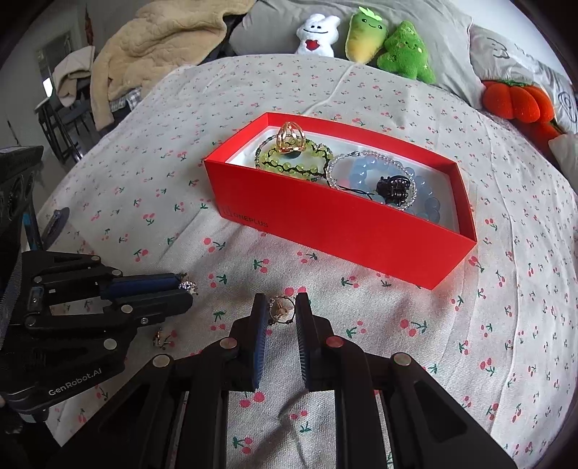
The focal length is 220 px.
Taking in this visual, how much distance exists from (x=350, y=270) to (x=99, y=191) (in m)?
0.312

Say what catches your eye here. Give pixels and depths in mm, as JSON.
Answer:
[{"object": "small charm", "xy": [280, 310], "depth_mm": 129}]

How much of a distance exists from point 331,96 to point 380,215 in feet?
1.033

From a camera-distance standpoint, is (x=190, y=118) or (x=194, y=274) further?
(x=190, y=118)

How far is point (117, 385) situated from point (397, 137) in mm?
359

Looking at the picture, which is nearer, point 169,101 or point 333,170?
point 333,170

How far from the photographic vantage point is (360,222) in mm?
120

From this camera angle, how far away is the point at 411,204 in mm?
125

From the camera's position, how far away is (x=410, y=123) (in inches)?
9.99

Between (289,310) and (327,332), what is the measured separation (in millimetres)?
47

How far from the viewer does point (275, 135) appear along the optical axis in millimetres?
174

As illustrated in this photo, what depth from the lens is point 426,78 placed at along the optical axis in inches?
15.09

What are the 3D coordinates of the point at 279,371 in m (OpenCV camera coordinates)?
(-0.002, 0.073, 0.111)

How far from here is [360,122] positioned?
24.4cm

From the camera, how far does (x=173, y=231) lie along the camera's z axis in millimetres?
171

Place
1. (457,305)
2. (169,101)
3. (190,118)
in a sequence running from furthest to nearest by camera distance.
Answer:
(169,101), (190,118), (457,305)

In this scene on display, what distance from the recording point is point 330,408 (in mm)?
95

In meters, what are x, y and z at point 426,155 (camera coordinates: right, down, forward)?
(0.119, -0.073, 0.146)
